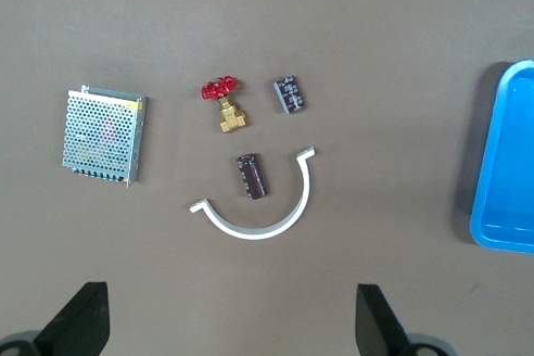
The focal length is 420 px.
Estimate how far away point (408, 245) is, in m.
0.631
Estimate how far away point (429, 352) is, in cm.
10.4
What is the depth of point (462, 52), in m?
0.579
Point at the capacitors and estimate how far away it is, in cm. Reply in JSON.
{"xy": [252, 175], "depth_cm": 60.0}
